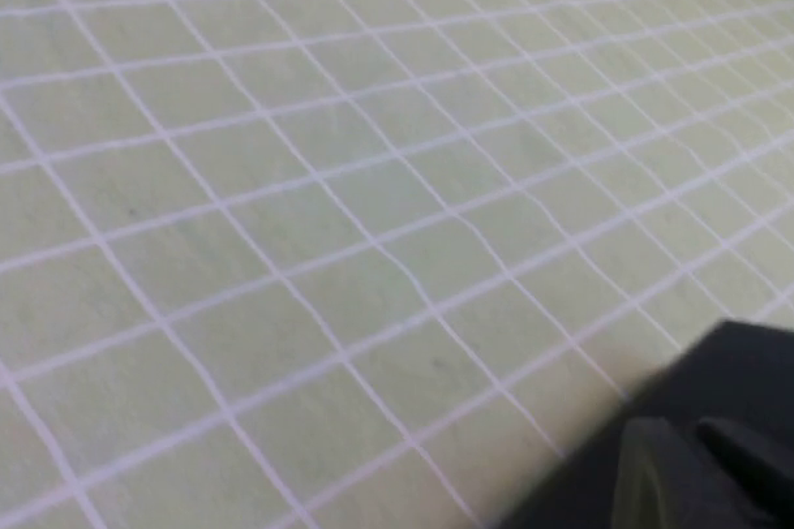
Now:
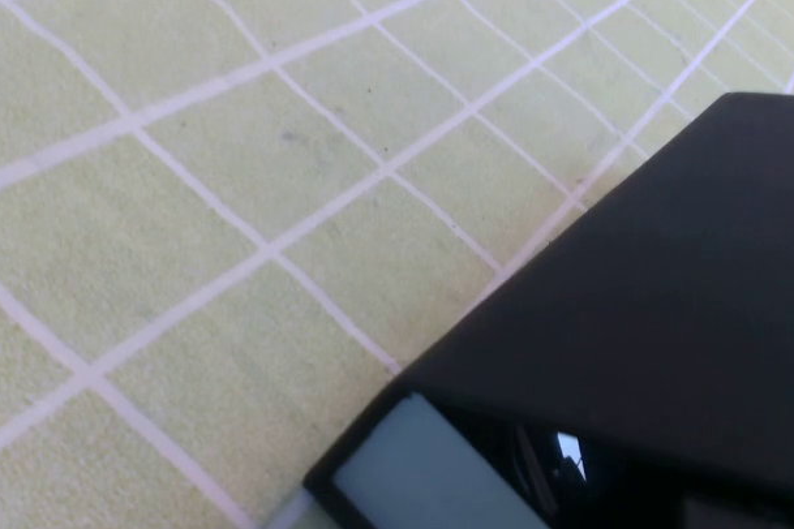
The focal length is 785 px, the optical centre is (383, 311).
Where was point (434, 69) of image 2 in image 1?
[549, 312]
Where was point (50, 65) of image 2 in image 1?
[304, 317]
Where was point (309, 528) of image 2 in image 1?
out of view
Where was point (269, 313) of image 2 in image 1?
[407, 482]
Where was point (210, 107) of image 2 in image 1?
[391, 343]
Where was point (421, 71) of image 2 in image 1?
[538, 313]
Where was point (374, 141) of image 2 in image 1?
[494, 367]
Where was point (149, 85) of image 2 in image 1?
[357, 329]
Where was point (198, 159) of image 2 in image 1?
[379, 378]
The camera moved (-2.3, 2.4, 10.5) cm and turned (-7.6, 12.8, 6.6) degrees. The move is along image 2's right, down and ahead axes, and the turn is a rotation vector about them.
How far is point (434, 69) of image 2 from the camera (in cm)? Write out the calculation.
Same point in image 1: (549, 312)
Lens distortion: small
With the camera's turn undone = (549, 312) rotated by (7.6, -12.8, -6.6) degrees = (365, 199)
Shift in y = 199 - 69 = 130 px
Pixels from centre = 199 - 311 = -112 px
Depth = (focal length * move down - pixels from centre * move ahead) / shift = (785 * 2.4 - (-112) * 10.5) / 130 = (1884 - (-1176)) / 130 = 3060 / 130 = 23.5 cm
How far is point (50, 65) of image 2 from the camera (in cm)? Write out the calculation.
Same point in image 1: (304, 317)
Lens distortion: small
With the camera's turn undone = (304, 317) rotated by (7.6, -12.8, -6.6) degrees = (114, 230)
Shift in y = 230 - 65 = 165 px
Pixels from centre = 230 - 311 = -81 px
Depth = (focal length * move down - pixels from centre * move ahead) / shift = (785 * 2.4 - (-81) * 10.5) / 165 = (1884 - (-850.5)) / 165 = 2734.5 / 165 = 16.6 cm
